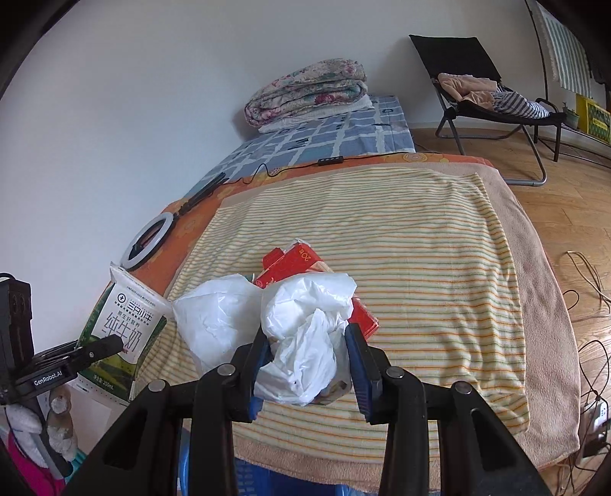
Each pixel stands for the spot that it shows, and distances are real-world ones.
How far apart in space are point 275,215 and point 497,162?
1.280m

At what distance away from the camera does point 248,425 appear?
0.669ft

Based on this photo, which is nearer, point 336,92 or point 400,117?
point 400,117

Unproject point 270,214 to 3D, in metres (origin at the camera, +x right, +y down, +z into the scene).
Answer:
(-0.073, -0.099, 0.449)

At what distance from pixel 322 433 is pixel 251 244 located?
317 millimetres

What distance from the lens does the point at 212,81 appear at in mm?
1021

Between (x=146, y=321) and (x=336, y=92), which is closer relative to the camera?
(x=146, y=321)

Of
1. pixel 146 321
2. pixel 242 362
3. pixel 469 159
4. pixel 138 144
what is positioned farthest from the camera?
pixel 138 144

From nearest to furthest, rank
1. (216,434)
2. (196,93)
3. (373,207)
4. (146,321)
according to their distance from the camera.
(216,434), (146,321), (373,207), (196,93)

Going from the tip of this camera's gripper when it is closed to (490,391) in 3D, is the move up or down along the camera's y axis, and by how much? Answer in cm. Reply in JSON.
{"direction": "down", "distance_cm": 8.1}

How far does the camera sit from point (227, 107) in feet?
3.837

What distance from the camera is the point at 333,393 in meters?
0.100

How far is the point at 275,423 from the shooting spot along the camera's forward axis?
0.199m

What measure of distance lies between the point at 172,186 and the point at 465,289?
112.8 cm

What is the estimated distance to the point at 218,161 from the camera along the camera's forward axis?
116.9 cm

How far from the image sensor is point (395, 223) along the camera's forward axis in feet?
1.075

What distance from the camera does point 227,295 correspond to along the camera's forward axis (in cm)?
13.6

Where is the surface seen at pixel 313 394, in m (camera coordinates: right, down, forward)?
(0.003, 0.054, 0.088)

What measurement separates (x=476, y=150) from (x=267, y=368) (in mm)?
1572

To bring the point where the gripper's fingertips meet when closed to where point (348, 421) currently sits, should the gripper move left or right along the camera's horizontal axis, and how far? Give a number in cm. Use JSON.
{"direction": "right", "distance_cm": 3.7}

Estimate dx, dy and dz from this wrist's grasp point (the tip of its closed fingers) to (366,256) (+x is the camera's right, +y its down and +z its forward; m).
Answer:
(0.077, -0.048, 0.175)

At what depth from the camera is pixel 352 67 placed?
0.846 metres

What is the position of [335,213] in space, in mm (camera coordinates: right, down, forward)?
(46, -88, 388)

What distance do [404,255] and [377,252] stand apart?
0.121 feet

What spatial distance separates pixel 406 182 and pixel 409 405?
40.6 cm

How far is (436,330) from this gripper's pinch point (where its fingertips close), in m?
0.156

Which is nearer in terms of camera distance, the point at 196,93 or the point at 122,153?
the point at 122,153
